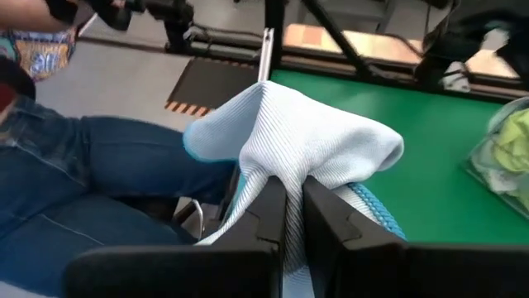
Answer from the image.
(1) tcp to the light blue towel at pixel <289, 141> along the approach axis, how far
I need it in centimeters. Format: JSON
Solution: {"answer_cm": 0.7}
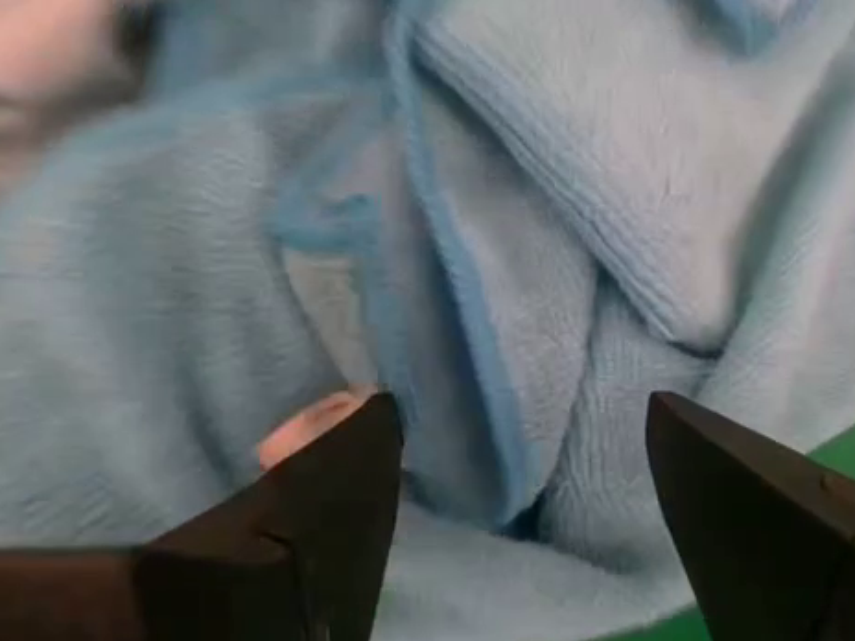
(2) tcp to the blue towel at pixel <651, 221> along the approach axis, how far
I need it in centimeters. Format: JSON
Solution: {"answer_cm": 3.3}
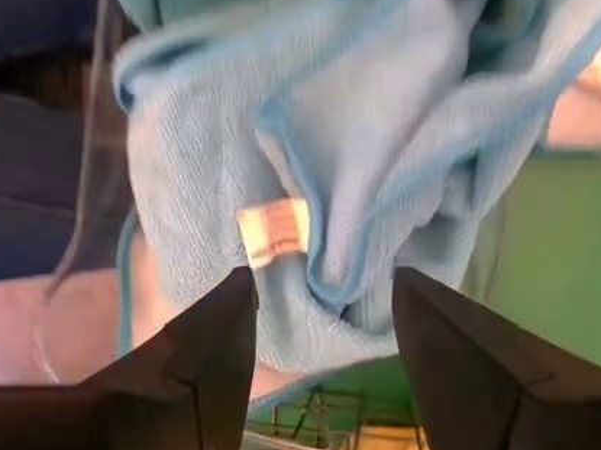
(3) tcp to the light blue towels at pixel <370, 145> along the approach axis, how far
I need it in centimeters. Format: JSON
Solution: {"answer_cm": 6.4}
